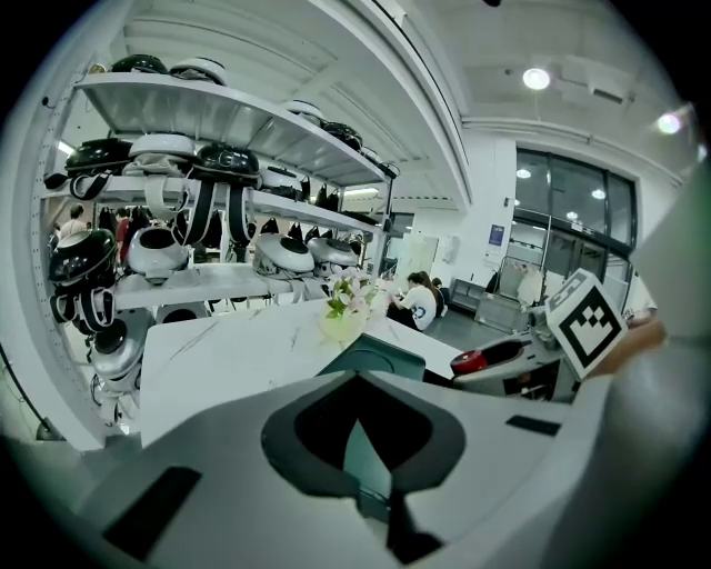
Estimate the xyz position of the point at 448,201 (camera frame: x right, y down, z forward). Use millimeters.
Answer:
(2297, -2068, 3593)

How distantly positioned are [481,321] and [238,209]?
420.9cm

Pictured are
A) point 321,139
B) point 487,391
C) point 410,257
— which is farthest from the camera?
point 410,257

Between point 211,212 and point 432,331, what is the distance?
2758 millimetres

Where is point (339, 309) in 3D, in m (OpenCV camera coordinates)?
(-0.036, 0.055, 0.377)

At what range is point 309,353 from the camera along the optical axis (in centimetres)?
35.5

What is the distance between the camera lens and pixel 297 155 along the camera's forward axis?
3.217 ft

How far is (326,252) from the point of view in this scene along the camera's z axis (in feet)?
3.564

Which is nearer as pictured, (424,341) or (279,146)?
(424,341)

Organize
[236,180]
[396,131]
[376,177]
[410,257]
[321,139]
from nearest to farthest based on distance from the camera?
[236,180] < [321,139] < [376,177] < [396,131] < [410,257]

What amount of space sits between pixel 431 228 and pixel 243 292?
4.374 meters

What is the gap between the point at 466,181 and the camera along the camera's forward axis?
2.521m

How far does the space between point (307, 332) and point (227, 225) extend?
50.7 centimetres

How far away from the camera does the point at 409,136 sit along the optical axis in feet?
5.804

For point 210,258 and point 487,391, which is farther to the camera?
point 210,258

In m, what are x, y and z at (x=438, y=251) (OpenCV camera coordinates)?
(1.975, -0.800, 3.721)

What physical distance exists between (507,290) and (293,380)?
450.7 cm

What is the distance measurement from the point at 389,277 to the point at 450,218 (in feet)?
7.797

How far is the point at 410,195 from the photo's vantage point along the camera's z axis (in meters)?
4.051

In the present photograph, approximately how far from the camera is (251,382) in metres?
0.240

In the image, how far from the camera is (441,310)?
289.6 centimetres

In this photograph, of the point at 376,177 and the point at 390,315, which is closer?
the point at 376,177

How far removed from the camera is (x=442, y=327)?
103.39 inches
